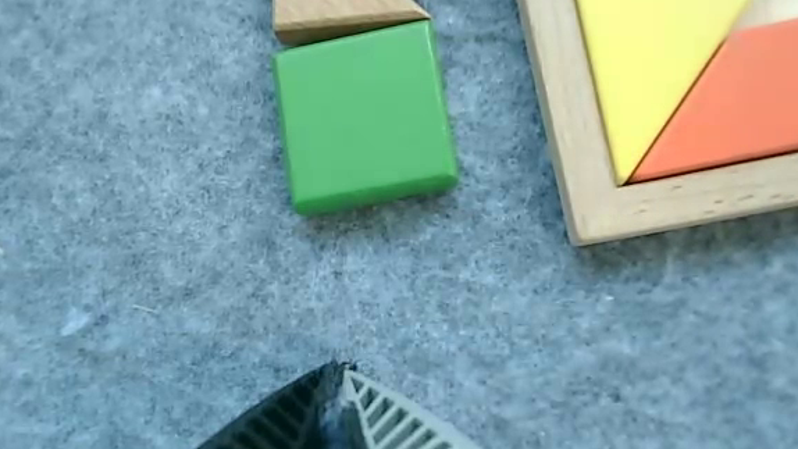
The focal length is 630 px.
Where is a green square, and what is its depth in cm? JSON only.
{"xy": [367, 135], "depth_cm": 12.8}
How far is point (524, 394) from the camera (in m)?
0.13
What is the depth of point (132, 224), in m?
0.14
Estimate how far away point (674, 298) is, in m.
0.13
